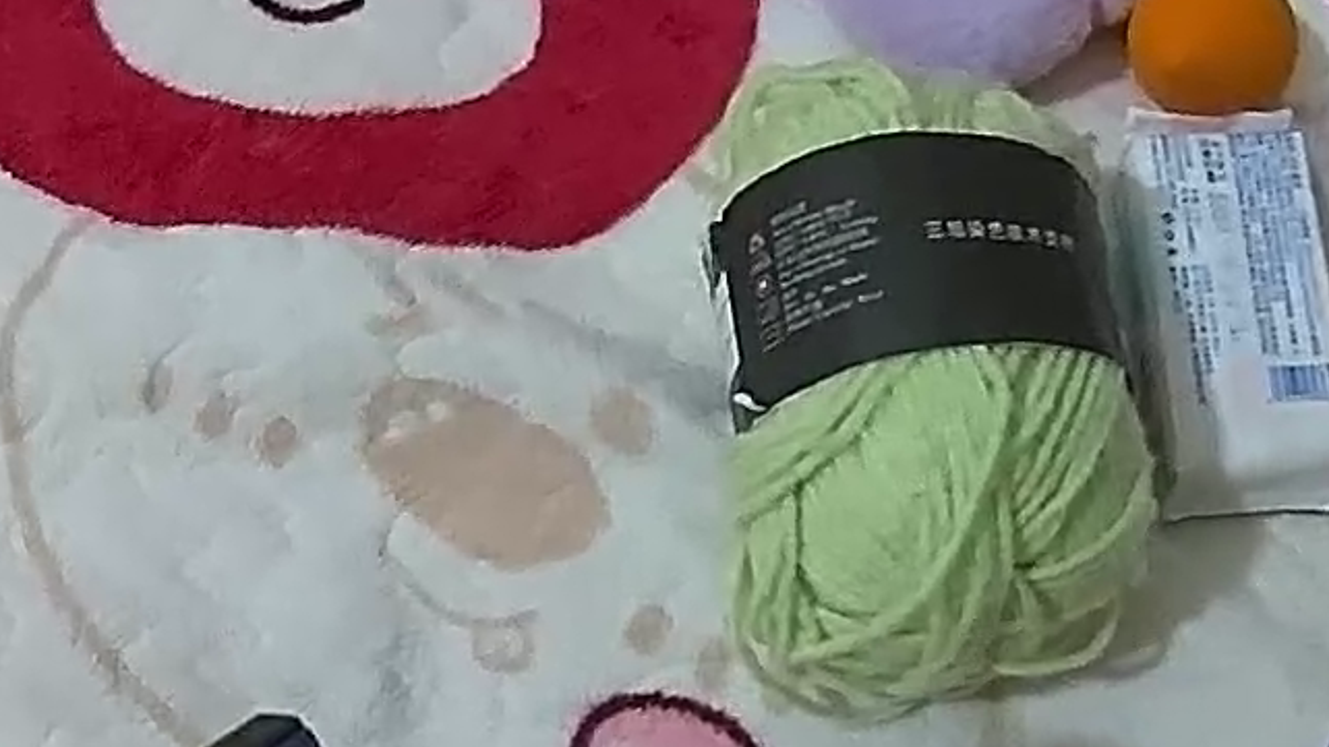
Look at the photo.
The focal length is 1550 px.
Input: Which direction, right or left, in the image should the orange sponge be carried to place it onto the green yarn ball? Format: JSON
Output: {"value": "left"}
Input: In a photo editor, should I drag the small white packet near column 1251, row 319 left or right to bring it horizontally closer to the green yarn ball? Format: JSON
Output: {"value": "left"}
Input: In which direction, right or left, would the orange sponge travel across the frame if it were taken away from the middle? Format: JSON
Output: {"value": "right"}
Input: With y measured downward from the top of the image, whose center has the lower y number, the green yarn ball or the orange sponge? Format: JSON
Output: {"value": "the orange sponge"}
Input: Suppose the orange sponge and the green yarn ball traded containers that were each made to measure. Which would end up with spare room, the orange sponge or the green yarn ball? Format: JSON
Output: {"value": "the orange sponge"}
